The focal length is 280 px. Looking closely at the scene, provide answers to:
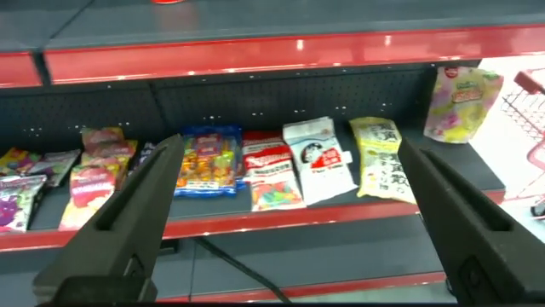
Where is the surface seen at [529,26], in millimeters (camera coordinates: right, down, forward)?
(332, -173, 361)

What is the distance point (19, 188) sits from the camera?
674 millimetres

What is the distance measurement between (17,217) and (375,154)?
0.862 meters

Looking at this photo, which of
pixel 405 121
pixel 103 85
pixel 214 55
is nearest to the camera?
pixel 214 55

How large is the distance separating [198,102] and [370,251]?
759 millimetres

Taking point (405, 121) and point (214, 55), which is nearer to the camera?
point (214, 55)

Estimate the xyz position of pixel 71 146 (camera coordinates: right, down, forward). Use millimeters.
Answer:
(-584, -39, 809)

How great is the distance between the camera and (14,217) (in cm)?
62.8

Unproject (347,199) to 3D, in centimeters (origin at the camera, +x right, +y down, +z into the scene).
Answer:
(17.9, 9.6, 66.1)

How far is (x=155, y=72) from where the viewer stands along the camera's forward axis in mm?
348

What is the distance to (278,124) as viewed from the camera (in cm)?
82.7

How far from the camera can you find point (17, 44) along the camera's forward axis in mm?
338

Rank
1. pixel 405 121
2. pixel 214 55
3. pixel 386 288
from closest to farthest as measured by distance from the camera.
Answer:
1. pixel 214 55
2. pixel 405 121
3. pixel 386 288

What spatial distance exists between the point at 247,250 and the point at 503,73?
0.914 m

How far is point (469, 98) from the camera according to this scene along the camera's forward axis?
2.391 feet

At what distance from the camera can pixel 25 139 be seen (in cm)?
77.8

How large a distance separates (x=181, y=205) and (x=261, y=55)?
0.427 m

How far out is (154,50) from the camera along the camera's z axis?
1.111 feet

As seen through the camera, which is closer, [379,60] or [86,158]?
[379,60]

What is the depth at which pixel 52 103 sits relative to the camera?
2.313 feet

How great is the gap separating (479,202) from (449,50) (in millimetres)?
359

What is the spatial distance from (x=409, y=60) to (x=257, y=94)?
0.443m
